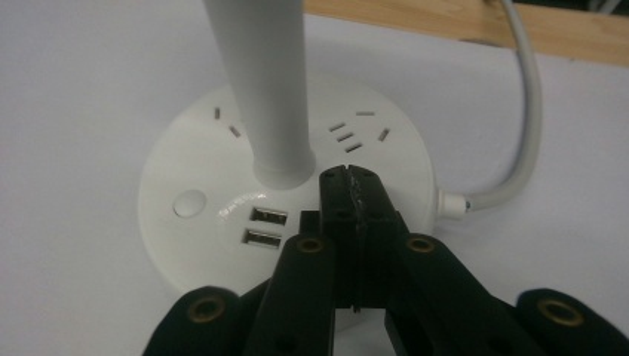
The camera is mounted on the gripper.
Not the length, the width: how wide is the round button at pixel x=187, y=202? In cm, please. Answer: 1.2 centimeters
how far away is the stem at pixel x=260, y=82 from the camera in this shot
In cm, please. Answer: 8.4 centimeters
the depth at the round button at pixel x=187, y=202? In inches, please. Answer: 4.7 inches
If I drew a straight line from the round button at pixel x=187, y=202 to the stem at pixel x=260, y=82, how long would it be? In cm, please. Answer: 5.9 centimeters
